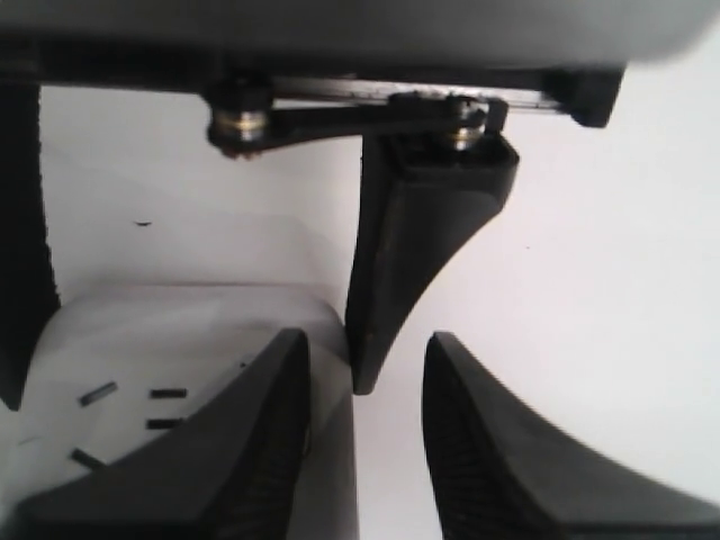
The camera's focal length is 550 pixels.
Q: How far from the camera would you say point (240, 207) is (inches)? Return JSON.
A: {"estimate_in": 7.1}
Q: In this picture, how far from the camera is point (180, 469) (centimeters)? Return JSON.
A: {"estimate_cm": 6.4}
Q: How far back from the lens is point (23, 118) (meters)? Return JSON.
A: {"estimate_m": 0.119}
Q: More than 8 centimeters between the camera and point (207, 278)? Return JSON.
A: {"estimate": true}
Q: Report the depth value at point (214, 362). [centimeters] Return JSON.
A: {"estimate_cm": 12.8}
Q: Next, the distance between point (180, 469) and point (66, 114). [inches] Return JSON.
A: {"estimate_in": 6.2}
